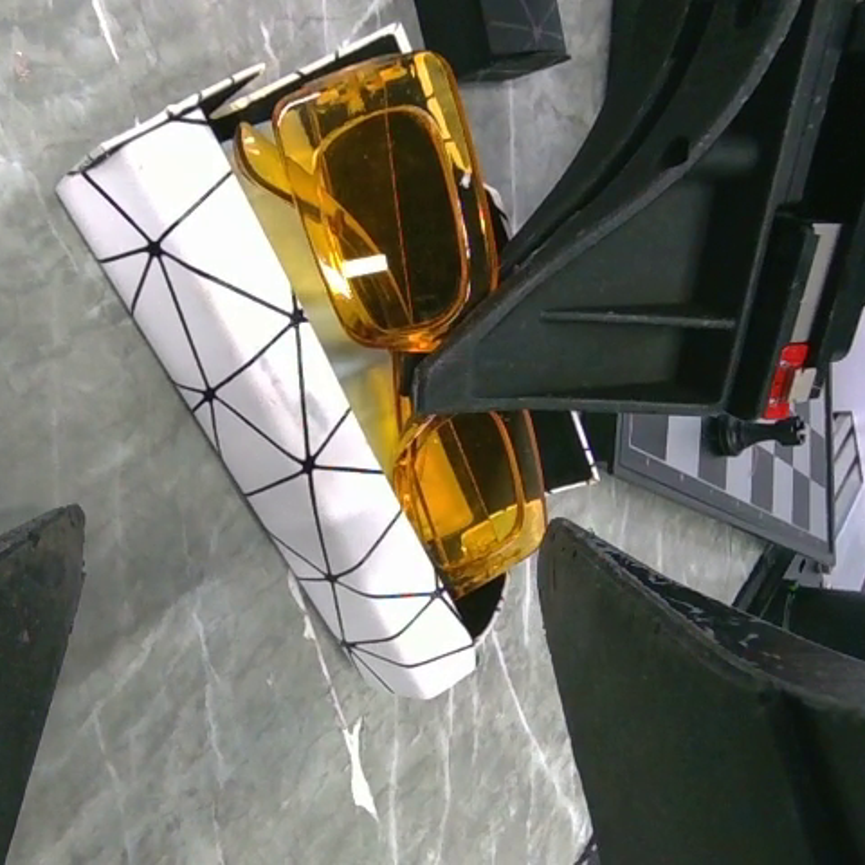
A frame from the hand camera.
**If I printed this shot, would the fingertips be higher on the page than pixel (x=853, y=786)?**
yes

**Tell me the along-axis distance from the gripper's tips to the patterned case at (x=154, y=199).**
6.4 centimetres

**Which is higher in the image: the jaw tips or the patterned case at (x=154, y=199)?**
the patterned case at (x=154, y=199)

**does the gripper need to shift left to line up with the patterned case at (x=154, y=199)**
yes

